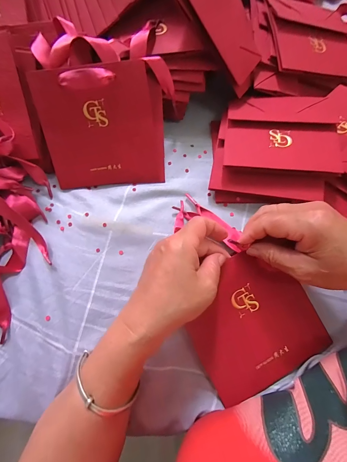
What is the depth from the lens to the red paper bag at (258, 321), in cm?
25.5
